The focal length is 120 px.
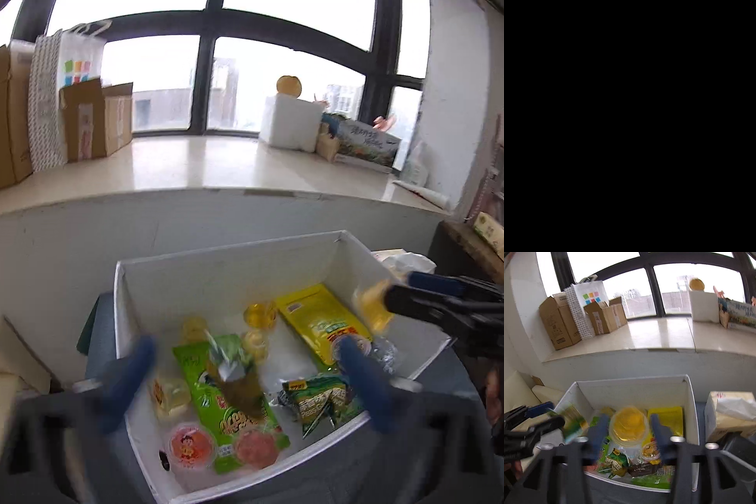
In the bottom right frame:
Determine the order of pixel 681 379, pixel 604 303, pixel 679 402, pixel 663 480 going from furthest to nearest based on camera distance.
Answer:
pixel 604 303 > pixel 679 402 > pixel 681 379 > pixel 663 480

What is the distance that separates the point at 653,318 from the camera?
751 millimetres

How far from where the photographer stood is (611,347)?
17.23 inches

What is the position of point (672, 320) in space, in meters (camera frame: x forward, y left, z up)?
(0.616, -0.248, 0.344)

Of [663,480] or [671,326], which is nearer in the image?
[663,480]

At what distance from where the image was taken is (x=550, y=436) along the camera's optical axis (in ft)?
0.660

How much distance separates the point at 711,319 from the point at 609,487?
78.8 cm

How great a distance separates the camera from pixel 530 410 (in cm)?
15.1

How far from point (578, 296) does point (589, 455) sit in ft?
2.616

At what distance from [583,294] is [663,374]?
697 millimetres

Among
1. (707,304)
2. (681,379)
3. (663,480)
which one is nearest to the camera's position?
(663,480)

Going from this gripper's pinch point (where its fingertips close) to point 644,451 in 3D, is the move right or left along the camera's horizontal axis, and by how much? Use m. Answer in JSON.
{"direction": "right", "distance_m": 0.029}

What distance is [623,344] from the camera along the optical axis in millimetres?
426

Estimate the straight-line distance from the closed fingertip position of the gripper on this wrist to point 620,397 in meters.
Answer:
0.175

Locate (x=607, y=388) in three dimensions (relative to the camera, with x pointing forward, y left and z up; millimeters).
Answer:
(291, 56, -25)

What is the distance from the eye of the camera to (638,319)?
826 millimetres

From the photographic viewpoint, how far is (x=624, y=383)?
270mm

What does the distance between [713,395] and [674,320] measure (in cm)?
54.5

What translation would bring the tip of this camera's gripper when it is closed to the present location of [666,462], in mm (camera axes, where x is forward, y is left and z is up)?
(-67, -25, -9)

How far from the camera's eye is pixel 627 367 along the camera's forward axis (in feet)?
1.370

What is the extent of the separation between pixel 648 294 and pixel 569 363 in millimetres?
701

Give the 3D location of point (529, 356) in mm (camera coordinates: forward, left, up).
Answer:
(700, 817, 197)

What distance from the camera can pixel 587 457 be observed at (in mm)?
59

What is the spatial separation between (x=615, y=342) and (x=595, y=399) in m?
0.250

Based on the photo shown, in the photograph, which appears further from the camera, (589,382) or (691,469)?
(589,382)

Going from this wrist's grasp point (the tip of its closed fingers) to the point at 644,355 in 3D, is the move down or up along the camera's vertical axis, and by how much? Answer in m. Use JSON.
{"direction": "up", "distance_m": 0.115}

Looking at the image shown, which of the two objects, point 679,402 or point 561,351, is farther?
point 561,351
